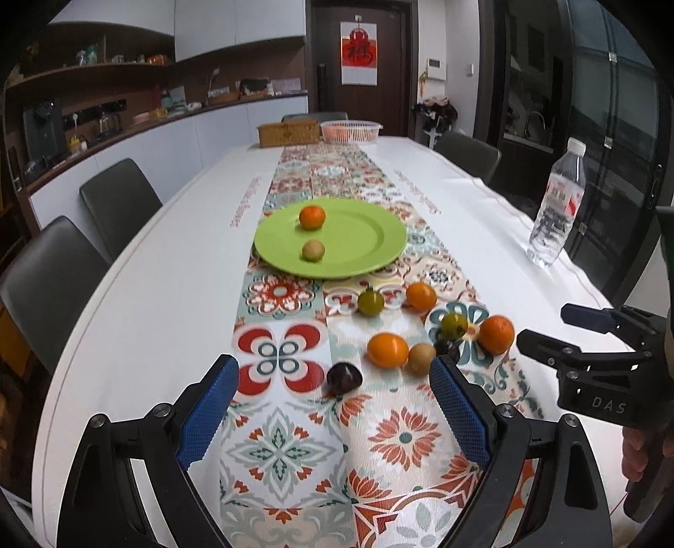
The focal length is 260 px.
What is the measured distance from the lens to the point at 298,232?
0.390 metres

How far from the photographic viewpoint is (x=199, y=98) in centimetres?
156.3

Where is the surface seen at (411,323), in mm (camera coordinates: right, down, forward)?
(81, 39, 262)

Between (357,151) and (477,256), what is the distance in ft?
2.216

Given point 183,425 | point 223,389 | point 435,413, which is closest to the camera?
point 183,425

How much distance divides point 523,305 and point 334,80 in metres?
2.435

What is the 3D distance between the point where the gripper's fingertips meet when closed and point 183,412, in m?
0.081

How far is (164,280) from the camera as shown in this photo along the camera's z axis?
32.5 cm

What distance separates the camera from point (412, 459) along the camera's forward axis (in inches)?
6.30

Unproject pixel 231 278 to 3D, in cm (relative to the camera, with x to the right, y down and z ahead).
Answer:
(-13.6, -1.1, 32.4)

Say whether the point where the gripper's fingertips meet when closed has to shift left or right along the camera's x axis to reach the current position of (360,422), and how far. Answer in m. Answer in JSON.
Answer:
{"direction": "right", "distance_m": 0.022}

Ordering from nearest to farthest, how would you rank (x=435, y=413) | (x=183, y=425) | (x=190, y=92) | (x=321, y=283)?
1. (x=183, y=425)
2. (x=435, y=413)
3. (x=321, y=283)
4. (x=190, y=92)

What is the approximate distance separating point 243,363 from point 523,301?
0.348 metres

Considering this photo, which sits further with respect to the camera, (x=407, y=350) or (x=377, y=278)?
(x=377, y=278)

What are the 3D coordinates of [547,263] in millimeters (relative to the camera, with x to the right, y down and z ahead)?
(365, -40, 330)

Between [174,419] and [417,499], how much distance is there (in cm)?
17.5

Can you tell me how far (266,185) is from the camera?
0.579m

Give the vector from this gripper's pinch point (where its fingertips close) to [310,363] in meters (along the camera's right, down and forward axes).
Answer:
(-0.021, 0.036, 0.099)

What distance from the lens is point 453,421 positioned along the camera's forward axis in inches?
3.22

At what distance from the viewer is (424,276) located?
0.317 meters

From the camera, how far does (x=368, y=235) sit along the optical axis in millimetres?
380

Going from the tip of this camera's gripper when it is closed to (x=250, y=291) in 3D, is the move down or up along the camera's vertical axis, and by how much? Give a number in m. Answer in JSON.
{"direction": "up", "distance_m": 0.029}

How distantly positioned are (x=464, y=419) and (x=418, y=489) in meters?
0.125

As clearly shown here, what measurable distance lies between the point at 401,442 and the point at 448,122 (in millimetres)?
2337

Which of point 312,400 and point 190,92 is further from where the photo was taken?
point 190,92

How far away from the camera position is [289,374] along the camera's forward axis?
0.724ft
